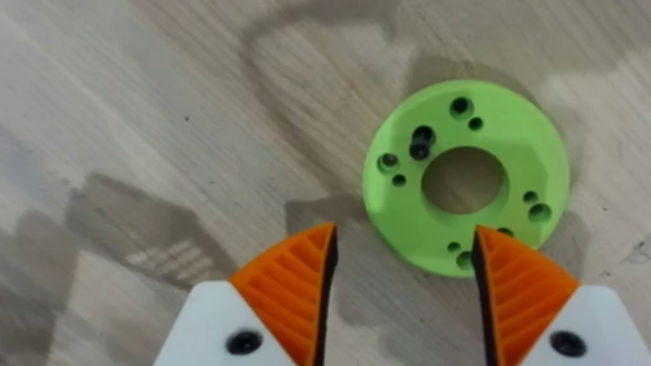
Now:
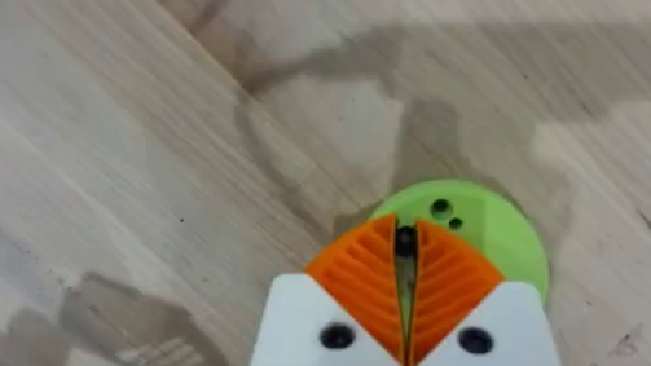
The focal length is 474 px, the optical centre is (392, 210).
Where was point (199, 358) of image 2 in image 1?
[208, 262]
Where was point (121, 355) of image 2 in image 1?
[129, 258]
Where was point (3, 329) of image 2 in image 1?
[10, 231]
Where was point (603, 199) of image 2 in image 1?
[626, 98]
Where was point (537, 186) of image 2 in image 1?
[558, 83]
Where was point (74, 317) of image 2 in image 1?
[81, 220]
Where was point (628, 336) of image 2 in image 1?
[642, 244]
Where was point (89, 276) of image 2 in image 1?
[94, 176]
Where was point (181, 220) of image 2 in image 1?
[186, 118]
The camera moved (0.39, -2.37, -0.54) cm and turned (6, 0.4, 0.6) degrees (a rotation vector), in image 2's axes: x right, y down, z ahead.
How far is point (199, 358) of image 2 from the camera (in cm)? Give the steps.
Match in image 1: (208, 262)
Lens distortion: small
With the camera's turn undone = (208, 262) rotated by (-6, -0.4, -0.6) degrees = (202, 315)
Parallax in y = 315 − 358 = -43 px
Pixels from centre = 315 − 210 = 105 px
Depth = (focal length × move down − pixels from centre × move ahead) / parallax = (474 × (-2.37) − 105 × (-0.54)) / (-43) = (-1123.38 − (-56.7)) / (-43) = -1066.68 / (-43) = 24.8 cm
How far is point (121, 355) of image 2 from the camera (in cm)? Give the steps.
Match in image 1: (129, 258)
Lens distortion: small
With the camera's turn undone = (129, 258) rotated by (-6, -0.4, -0.6) degrees = (121, 312)
Parallax in y = 312 − 355 = -43 px
Pixels from centre = 312 − 210 = 102 px
Depth = (focal length × move down − pixels from centre × move ahead) / parallax = (474 × (-2.37) − 102 × (-0.54)) / (-43) = (-1123.38 − (-55.08)) / (-43) = -1068.3 / (-43) = 24.8 cm
